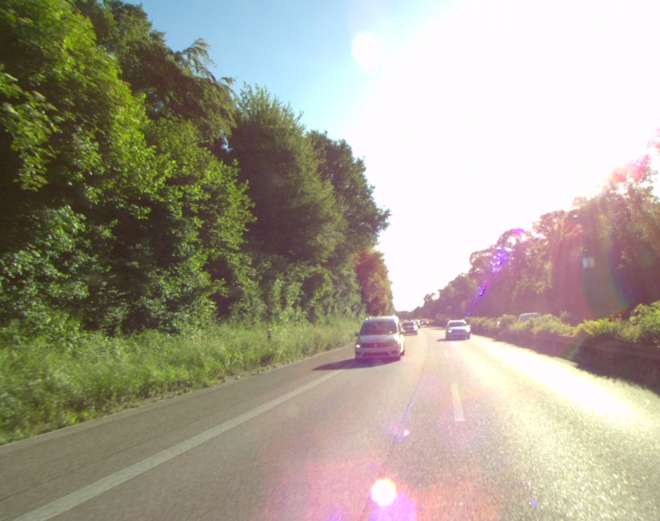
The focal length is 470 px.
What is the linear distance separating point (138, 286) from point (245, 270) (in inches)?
342

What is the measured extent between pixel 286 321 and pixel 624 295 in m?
34.1

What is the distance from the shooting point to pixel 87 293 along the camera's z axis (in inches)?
657

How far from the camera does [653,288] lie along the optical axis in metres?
38.5

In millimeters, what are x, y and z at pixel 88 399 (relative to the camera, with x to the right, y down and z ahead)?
(-4128, 2586, 9769)

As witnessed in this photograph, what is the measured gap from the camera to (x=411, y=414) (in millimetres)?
8088

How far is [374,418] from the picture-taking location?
25.8 ft

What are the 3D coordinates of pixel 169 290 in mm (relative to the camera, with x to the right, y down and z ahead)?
(-5679, 1294, 20374)

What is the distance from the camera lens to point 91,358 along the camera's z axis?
1342cm

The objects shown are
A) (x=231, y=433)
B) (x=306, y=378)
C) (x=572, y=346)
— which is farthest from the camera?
(x=572, y=346)

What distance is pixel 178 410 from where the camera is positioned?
10.5 m

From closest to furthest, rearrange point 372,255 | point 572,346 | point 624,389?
point 624,389 → point 572,346 → point 372,255

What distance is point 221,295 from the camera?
25.0 metres

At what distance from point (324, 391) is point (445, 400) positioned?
363 centimetres

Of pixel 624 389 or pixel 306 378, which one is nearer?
pixel 624 389

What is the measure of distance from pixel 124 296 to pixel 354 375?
799 cm

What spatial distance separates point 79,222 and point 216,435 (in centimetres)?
884

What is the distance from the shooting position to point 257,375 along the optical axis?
16.7 metres

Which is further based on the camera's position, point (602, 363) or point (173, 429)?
point (602, 363)

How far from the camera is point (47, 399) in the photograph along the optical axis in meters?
9.37

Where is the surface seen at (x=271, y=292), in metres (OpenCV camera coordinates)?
(-3.03, 2.05, 30.26)

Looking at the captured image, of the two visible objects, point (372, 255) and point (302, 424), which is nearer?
point (302, 424)

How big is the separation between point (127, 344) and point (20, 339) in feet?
16.7
